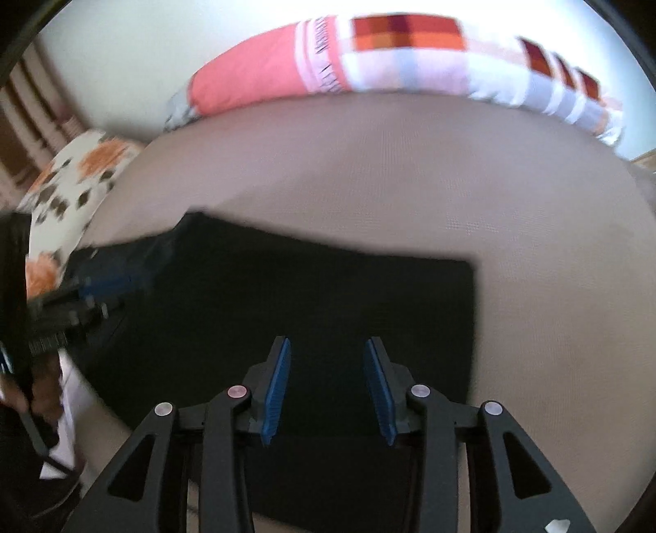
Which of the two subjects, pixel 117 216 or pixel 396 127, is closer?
pixel 396 127

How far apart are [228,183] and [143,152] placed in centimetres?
49.8

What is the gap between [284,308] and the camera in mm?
182

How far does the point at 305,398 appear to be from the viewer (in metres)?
0.150

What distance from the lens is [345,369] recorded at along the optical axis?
154 mm

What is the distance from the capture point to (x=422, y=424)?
2.50 inches

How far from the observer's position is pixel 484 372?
0.134 meters

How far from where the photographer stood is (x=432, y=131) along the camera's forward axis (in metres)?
0.259

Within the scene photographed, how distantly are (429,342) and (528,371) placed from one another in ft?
0.269

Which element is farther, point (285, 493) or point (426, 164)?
point (426, 164)

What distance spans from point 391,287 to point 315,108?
334mm

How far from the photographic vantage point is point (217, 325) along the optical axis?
183 millimetres

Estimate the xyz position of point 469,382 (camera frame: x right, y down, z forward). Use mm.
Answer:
(92, 67, 132)

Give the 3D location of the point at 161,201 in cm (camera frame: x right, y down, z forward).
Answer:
(-25.6, -11.8, 32.6)

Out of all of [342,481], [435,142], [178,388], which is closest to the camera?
[342,481]

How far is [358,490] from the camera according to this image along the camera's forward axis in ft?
0.361

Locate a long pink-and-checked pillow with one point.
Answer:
(369, 58)

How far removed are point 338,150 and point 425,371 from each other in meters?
0.249

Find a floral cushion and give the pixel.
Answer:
(70, 176)
